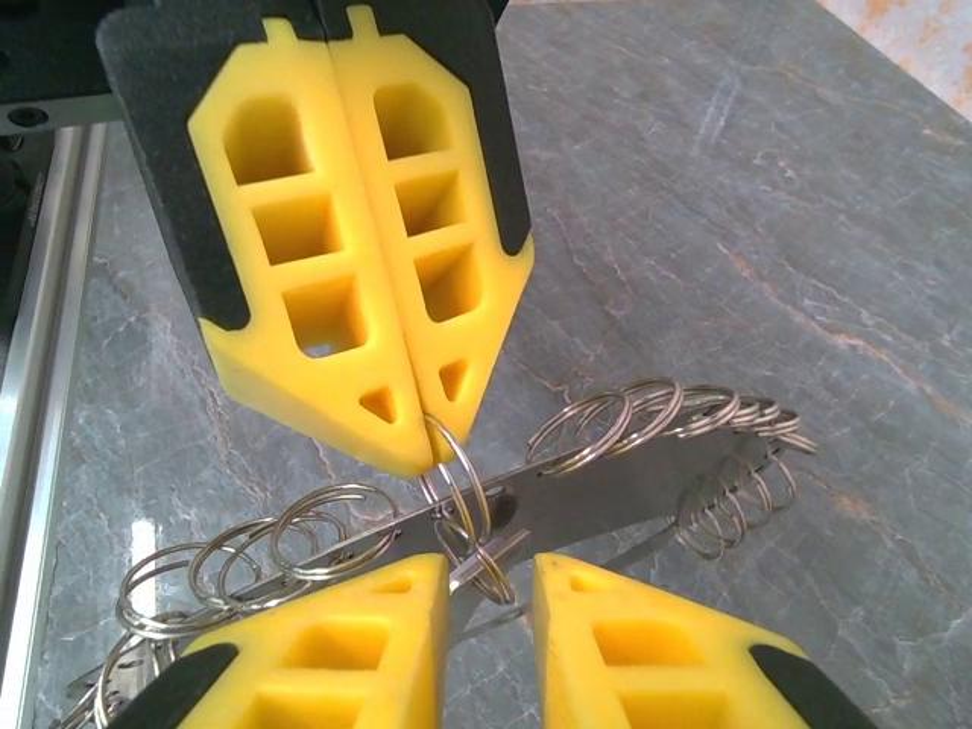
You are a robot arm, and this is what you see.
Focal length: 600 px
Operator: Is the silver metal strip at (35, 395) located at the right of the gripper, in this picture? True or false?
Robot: false
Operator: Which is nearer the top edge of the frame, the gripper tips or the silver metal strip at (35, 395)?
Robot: the silver metal strip at (35, 395)
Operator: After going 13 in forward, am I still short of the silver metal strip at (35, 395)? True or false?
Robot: false
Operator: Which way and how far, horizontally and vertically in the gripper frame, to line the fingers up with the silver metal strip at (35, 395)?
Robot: left 8.9 in; down 2.8 in
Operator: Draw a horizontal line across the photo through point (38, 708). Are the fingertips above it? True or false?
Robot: true
